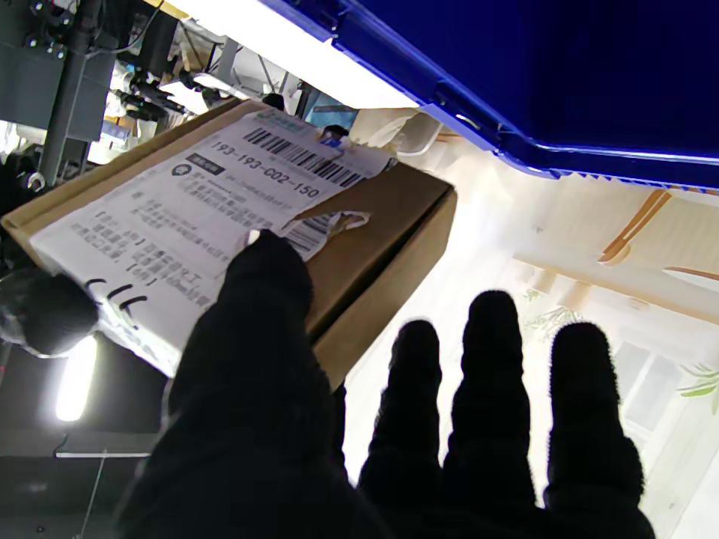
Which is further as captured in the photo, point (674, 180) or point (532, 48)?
point (532, 48)

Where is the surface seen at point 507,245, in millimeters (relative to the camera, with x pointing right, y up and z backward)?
(272, 42, -734)

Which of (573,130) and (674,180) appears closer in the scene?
(674,180)

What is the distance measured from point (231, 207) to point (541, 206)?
68.6 cm

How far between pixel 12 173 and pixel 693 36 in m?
0.360

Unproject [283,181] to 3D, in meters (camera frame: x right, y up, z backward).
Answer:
(-0.026, 0.030, -0.147)

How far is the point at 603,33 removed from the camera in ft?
0.883

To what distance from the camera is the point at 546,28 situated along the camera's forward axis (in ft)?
0.882

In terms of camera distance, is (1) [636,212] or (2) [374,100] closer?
(1) [636,212]

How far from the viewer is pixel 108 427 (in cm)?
311.3

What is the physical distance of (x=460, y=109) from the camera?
0.270 metres

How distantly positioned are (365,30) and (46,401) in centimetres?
372.6

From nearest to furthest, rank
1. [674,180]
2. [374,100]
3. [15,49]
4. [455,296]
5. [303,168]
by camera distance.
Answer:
[303,168] < [674,180] < [455,296] < [374,100] < [15,49]

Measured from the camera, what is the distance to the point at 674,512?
1.449ft

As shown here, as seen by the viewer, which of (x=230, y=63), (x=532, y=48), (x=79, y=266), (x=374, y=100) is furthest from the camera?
(x=230, y=63)

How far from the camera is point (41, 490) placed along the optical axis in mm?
2753

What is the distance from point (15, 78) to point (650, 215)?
4.284 ft

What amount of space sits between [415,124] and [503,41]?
70.4cm

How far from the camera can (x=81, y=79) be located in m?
1.007

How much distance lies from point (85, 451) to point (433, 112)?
137.81 inches

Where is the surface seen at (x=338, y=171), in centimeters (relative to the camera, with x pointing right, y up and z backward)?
(-0.7, 3.5, -15.0)

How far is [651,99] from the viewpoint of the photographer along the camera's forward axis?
0.765 ft

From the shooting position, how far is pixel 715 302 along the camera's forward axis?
501 millimetres
